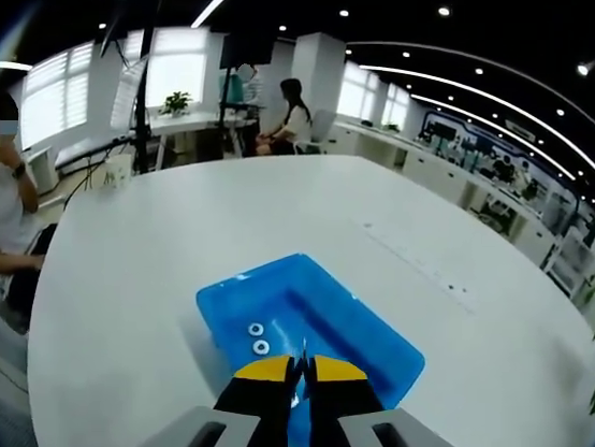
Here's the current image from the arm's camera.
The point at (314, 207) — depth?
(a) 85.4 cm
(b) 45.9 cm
b
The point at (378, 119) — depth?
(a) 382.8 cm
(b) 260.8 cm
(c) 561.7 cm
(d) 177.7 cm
c
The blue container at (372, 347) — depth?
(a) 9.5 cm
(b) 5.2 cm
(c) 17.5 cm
c
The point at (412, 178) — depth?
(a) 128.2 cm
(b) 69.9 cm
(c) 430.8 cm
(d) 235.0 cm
d
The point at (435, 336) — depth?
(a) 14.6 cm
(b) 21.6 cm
b
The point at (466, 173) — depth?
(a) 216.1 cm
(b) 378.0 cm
a
